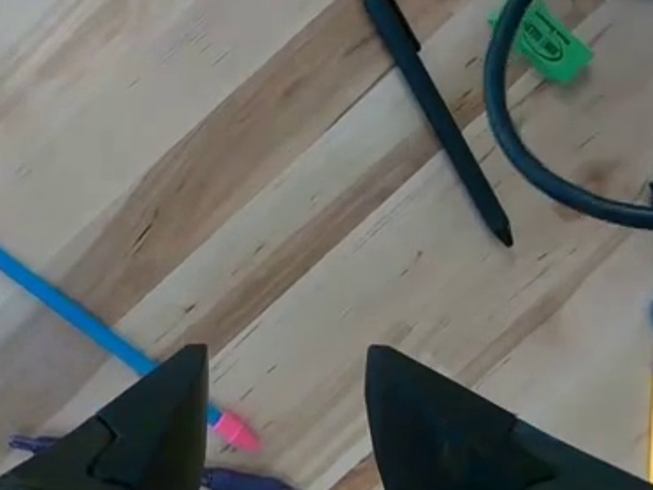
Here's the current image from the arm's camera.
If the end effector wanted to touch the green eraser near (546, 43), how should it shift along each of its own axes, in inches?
Right 5.4in, up 2.7in, forward 7.9in.
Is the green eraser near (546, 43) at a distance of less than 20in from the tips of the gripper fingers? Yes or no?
Yes.
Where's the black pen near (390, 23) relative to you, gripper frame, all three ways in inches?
Right 2.3in, up 3.0in, forward 7.9in.
